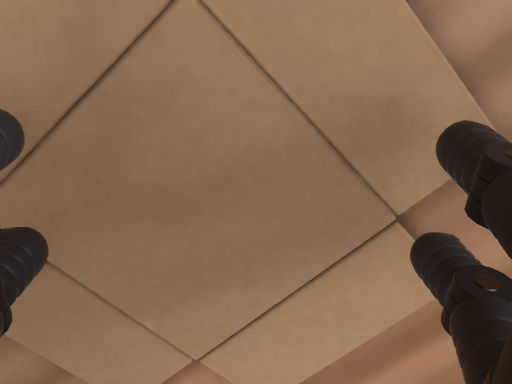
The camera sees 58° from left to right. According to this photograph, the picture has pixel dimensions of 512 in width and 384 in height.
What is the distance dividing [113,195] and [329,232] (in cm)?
8.1

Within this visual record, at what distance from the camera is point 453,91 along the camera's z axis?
15.2 cm

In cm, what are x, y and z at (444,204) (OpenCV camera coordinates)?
(7.3, 0.5, 18.0)

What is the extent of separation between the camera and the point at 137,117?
0.152m

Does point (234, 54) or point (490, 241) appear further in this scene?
point (490, 241)

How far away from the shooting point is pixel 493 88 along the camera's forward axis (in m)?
0.158

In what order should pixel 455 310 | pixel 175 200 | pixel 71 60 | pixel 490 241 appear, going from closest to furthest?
pixel 455 310 < pixel 71 60 < pixel 175 200 < pixel 490 241

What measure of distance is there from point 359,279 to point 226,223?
60 millimetres

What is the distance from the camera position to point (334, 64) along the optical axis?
0.146 m

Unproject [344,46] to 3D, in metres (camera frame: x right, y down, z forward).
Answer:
(0.027, -0.045, 0.143)

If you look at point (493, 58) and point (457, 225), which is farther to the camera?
point (457, 225)

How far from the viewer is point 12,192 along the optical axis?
0.163m

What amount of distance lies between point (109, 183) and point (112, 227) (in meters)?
0.018

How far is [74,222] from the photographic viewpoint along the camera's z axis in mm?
170

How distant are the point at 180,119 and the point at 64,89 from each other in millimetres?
37

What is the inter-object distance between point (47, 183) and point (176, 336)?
8.5 cm

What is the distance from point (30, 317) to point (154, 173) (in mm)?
87

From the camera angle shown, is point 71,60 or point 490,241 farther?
point 490,241

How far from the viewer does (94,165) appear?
159 millimetres

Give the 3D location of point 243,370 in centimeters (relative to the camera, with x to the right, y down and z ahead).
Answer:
(-0.6, 8.2, 21.3)

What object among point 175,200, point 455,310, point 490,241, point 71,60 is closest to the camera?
point 455,310

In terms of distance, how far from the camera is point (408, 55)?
5.73 inches

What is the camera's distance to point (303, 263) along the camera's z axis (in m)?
0.184
